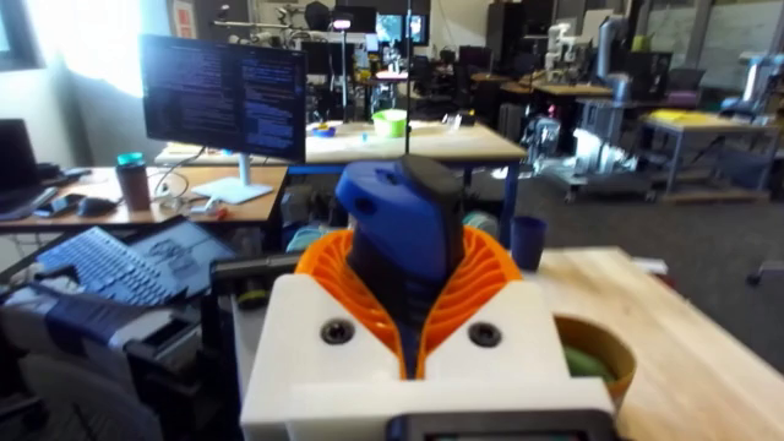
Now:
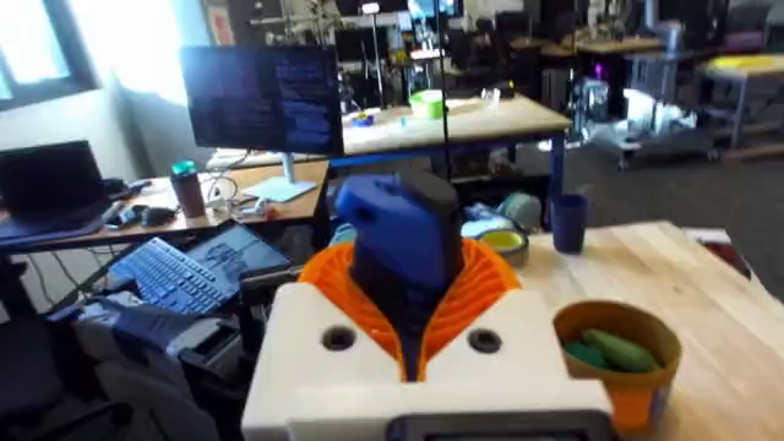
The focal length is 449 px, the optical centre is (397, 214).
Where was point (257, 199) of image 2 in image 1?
[209, 198]
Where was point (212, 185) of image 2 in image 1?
[160, 180]
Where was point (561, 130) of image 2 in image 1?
[518, 159]
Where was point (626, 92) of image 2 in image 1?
[576, 132]
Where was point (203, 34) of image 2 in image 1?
[165, 26]
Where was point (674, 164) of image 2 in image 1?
[615, 203]
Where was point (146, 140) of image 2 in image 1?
[88, 128]
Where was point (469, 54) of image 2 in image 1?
[431, 81]
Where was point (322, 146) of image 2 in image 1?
[283, 151]
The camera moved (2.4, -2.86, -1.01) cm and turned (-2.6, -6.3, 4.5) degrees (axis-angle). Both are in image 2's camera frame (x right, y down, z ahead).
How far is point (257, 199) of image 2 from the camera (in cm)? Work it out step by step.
In image 1: (209, 198)
Lens distortion: small
Without the rotation = (209, 198) rotated by (2.6, 6.3, -4.5) degrees = (263, 191)
Shift in y = 191 - 199 = -8 px, too small to triangulate
Depth ≈ 168.1 cm
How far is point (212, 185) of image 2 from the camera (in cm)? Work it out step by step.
In image 1: (160, 180)
Lens distortion: small
Without the rotation = (160, 180) rotated by (2.6, 6.3, -4.5) degrees = (217, 178)
Shift in y = 178 - 185 = -7 px, too small to triangulate
Depth ≈ 185.9 cm
